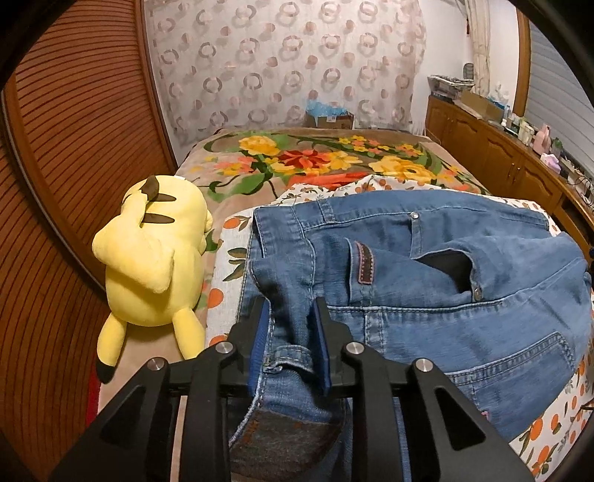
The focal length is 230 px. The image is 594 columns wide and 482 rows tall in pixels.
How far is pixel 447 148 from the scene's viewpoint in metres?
1.481

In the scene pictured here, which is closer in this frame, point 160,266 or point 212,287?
point 212,287

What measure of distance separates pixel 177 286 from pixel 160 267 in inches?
2.25

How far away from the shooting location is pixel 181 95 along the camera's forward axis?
139.8 centimetres

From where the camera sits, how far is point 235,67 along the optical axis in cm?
130.1

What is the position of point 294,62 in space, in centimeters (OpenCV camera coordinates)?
(2.4, -141.9, 132.2)

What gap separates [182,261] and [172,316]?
4.28 inches

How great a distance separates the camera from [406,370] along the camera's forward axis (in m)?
0.068

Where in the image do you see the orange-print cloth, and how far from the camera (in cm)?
(232,237), 23.9 cm

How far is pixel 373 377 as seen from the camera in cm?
6.2

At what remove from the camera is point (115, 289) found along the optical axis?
324 mm

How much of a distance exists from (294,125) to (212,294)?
1.858 m

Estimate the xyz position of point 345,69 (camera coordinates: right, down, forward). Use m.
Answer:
(0.434, -1.421, 1.370)

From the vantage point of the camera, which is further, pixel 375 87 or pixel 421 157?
pixel 375 87

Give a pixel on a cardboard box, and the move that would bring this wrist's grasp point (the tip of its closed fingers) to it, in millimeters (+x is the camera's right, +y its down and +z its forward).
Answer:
[329, 117], offset (284, -1019, 1367)

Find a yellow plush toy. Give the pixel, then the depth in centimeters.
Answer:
[152,260], 34.1 centimeters

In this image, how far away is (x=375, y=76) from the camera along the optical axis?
138.6cm

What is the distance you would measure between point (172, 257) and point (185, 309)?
0.331 feet

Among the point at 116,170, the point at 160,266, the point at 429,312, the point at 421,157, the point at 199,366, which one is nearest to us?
the point at 199,366

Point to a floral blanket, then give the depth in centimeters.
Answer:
[316, 159], 92.3 centimeters

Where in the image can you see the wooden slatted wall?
(63,148)

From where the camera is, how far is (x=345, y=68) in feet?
4.459
